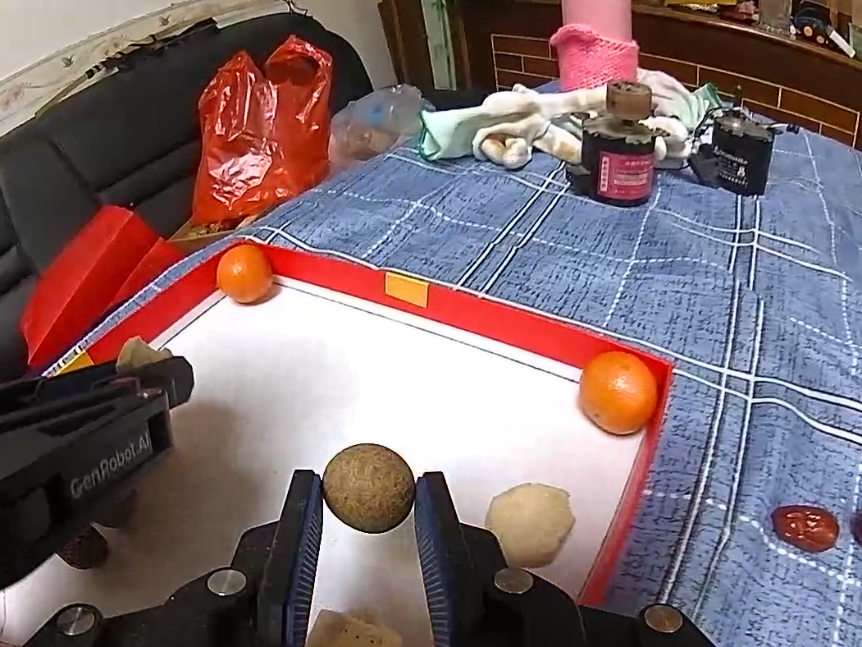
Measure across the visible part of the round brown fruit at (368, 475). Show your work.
True size ≈ 2.2 cm
Edge pixels: (368, 443), (368, 534)
Apparent size = 534 − 443 = 91 px
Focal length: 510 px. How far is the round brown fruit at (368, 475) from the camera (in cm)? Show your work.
Distance = focal length × true size / apparent size = 510 × 2.2 / 91 = 12.3 cm
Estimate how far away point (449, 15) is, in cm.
120.1
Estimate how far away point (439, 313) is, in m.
0.25
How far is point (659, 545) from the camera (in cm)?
15.0
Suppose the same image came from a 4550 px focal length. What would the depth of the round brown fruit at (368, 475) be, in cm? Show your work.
Distance = focal length × true size / apparent size = 4550 × 2.2 / 91 = 110.0 cm
